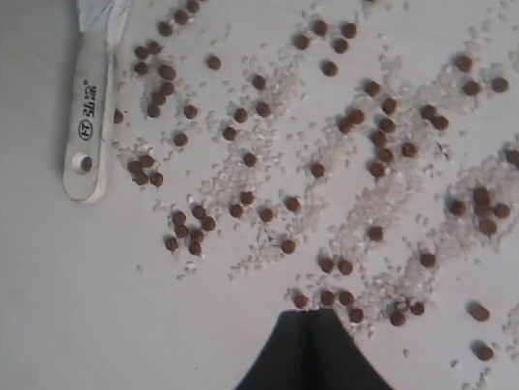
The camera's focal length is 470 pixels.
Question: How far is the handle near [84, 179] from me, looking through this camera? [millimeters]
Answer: The handle near [84, 179] sits about 281 millimeters away.

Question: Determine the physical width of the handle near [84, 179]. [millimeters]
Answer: I'd say 24 millimeters.

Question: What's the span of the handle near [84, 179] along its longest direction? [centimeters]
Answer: Maybe 10.1 centimeters.

